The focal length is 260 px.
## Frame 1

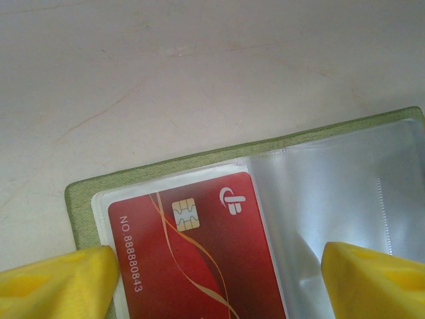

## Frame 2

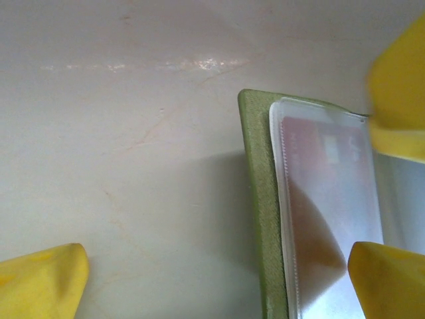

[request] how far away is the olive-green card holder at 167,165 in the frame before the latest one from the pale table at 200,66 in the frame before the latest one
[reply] Around 1.7 inches, point to point.
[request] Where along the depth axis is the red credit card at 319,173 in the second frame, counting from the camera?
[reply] Maybe 4.5 inches.
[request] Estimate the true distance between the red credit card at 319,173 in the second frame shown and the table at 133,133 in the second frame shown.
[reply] Somewhere around 3.2 inches.
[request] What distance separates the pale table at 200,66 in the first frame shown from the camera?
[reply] The pale table at 200,66 in the first frame shown sits about 4.4 inches away.
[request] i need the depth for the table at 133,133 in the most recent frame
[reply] It's 4.4 inches away.
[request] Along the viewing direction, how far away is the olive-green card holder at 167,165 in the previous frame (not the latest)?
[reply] The olive-green card holder at 167,165 in the previous frame (not the latest) sits about 4.1 inches away.
